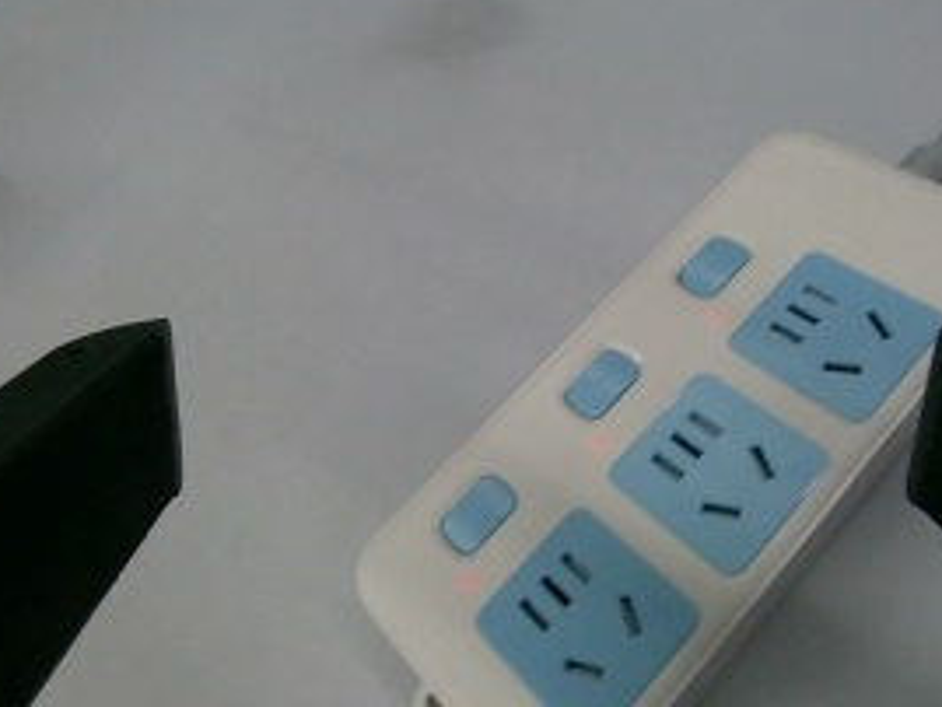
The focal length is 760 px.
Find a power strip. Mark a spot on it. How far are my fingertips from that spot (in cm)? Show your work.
Where the fingertips would meet: at (524, 330), depth ≈ 11.2 cm
Power strip: at (586, 558), depth ≈ 15.9 cm
Forward = object depth − fingertip depth = 15.9 − 11.2 = 4.7 cm
Right of the fingertips ≈ 1.7 cm
Down from the fingertips ≈ 5.0 cm
Straight-line distance = √(forward² + right² + down²) = √(4.7² + 1.7² + 5.0²) = 7.1 cm
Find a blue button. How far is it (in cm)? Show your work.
Pixel: (485, 509)
Edge pixels: (449, 543), (506, 486)
Size in the image = √((506 − 449)² + (543 − 486)²) = 81 px
True size ≈ 1.8 cm
Distance from the camera = focal length × true size / size in the image = 760 × 1.8 / 81 = 16.9 cm
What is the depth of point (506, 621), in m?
0.157
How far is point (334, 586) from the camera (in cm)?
20.3
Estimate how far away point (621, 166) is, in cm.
25.2
